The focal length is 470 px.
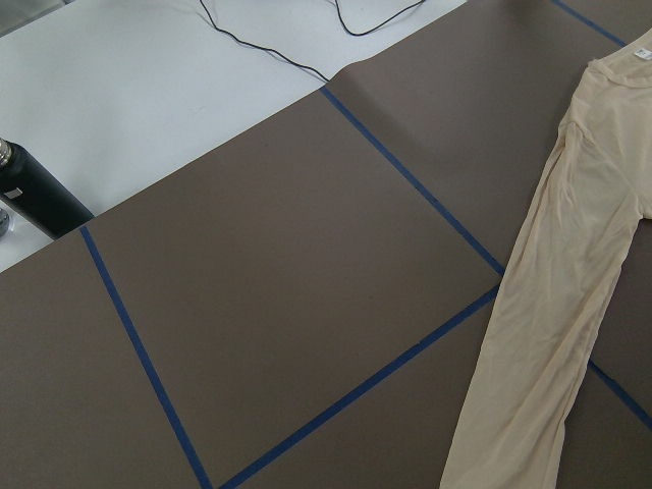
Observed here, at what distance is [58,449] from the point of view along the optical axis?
1.700 feet

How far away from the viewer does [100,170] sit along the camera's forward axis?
829 millimetres

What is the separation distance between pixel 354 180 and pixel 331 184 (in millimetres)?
31

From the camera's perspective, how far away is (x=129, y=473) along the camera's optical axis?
0.500 meters

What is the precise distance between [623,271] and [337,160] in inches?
14.80

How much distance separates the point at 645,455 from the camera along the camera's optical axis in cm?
45.4

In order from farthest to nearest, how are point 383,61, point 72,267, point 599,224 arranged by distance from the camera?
point 383,61
point 72,267
point 599,224

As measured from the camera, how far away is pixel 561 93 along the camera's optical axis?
67.0 centimetres

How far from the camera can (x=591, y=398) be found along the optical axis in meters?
0.483

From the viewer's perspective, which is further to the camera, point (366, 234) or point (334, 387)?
point (366, 234)

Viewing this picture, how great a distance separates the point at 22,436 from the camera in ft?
1.735

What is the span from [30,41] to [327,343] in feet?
3.212

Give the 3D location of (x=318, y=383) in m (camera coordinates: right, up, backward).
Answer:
(-0.009, -0.150, -0.521)

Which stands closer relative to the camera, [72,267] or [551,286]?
[551,286]

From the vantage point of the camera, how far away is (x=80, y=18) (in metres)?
1.039

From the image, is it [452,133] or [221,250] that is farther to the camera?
[452,133]

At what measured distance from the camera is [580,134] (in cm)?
62.2

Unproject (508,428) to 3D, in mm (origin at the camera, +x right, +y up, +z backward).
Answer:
(182, -181, -473)

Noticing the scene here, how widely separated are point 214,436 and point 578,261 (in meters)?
0.454

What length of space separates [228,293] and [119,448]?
0.670ft

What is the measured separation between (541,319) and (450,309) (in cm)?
9.7

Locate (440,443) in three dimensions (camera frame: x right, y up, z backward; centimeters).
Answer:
(11.6, -19.9, -48.0)

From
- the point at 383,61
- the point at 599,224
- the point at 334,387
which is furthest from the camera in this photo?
the point at 383,61
